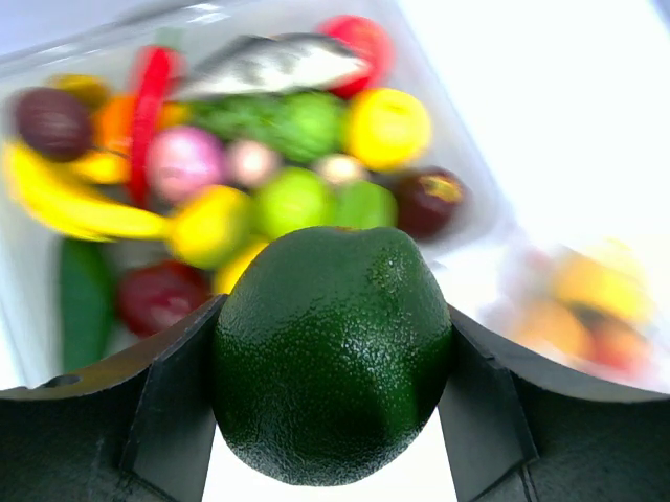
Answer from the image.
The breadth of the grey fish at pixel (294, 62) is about 46 millimetres.
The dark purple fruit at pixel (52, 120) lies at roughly 320 millimetres from the camera.
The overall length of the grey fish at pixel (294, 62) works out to 151 millimetres.
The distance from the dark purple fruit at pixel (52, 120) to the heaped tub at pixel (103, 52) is 91 millimetres.
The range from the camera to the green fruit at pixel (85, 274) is 349 millimetres.
